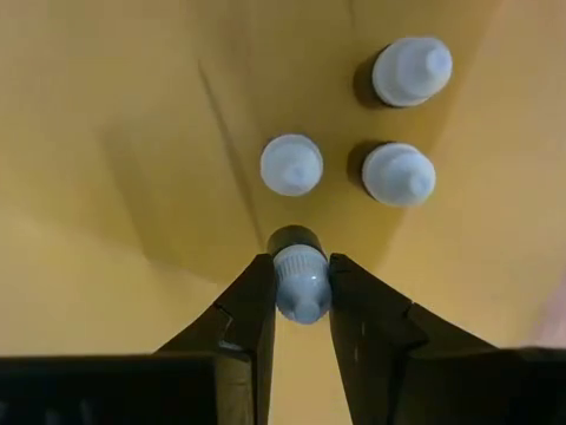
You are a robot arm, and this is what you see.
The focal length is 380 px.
Please report the distance between the lens and the surface at [123, 144]. Use a full sentence.
Answer: From the viewpoint of this photo, the surface at [123, 144] is 139 millimeters away.
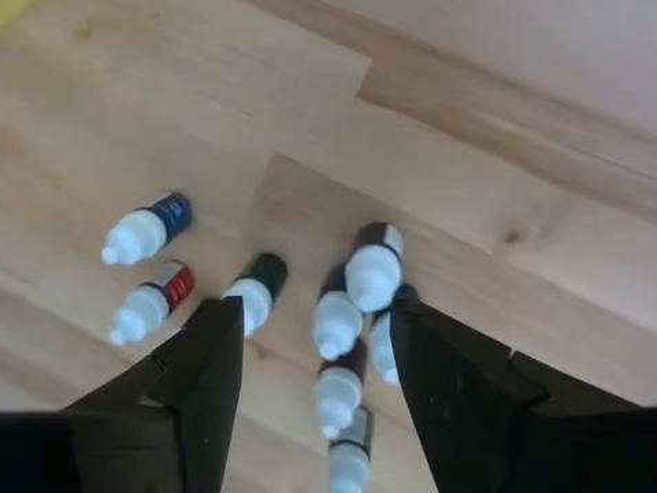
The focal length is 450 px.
Please report the distance between the lens and the surface at [467, 288]. Use a full sentence.
Answer: From the viewpoint of this photo, the surface at [467, 288] is 180 millimeters away.
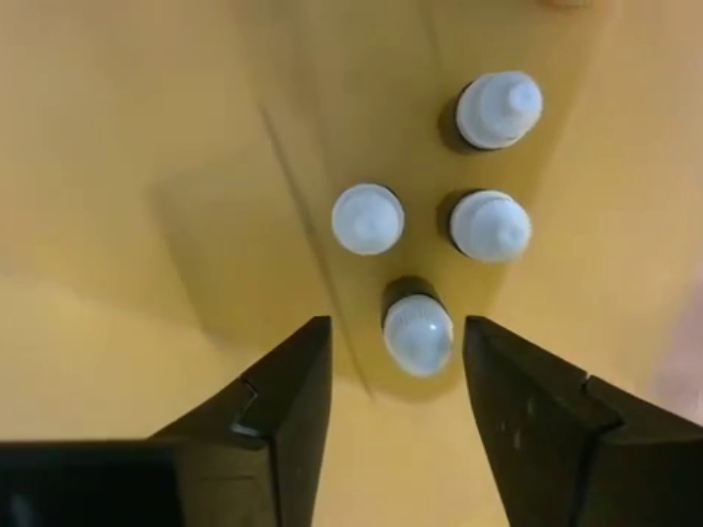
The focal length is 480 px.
Please report the distance between the lens and the surface at [415, 173]. Use a full sentence.
Answer: From the viewpoint of this photo, the surface at [415, 173] is 148 millimeters away.
